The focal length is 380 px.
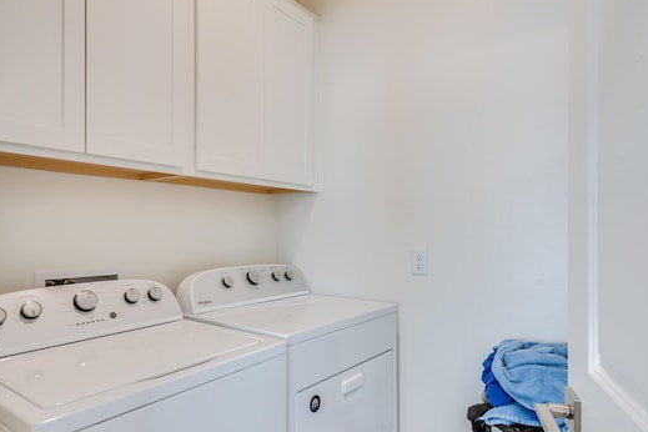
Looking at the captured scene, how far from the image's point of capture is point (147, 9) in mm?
1367

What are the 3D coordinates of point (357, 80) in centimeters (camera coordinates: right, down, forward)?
(17, -69, 194)

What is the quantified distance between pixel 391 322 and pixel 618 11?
1416mm

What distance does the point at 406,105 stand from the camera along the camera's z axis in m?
1.79

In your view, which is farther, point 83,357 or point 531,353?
point 531,353

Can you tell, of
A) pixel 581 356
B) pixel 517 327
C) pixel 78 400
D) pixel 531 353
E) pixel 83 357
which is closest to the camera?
pixel 581 356

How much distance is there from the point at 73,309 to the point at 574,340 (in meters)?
1.38

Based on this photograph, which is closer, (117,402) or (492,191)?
(117,402)

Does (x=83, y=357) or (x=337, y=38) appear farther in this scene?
(x=337, y=38)

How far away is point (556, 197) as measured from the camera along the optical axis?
55.2 inches

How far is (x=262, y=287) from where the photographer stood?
1.84 metres

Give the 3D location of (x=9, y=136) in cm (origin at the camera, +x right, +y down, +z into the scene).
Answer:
(-85, -21, 106)

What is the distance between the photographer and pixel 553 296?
4.58 ft

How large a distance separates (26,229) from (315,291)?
4.18 feet

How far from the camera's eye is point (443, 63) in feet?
5.55

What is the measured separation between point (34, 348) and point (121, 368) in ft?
1.18

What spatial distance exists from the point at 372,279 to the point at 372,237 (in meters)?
0.20

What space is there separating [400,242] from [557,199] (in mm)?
669

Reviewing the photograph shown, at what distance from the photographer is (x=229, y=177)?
1.62 metres

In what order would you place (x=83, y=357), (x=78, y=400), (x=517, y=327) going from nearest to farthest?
(x=78, y=400), (x=83, y=357), (x=517, y=327)

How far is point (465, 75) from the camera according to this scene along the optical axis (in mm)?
1632

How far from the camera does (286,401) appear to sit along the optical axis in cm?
115

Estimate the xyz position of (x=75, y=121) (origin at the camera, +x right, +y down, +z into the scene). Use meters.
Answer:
(-0.75, -0.28, 1.18)
